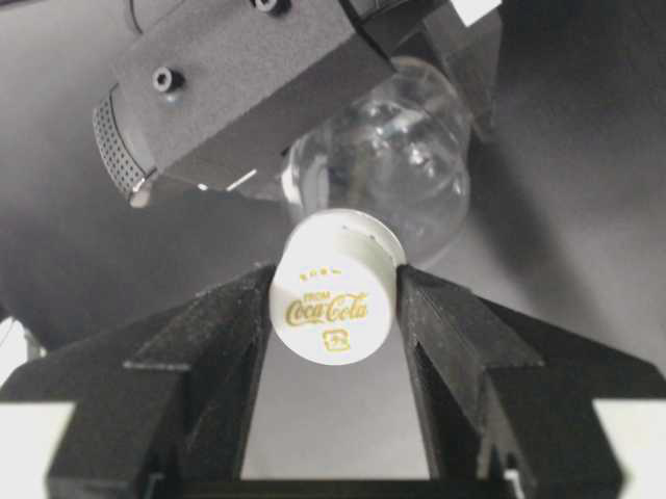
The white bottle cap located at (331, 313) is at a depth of 170 millimetres.
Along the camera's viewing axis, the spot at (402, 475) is 405 millimetres out.
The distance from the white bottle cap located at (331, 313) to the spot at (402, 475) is 266 millimetres.
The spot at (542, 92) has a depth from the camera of 306 millimetres.
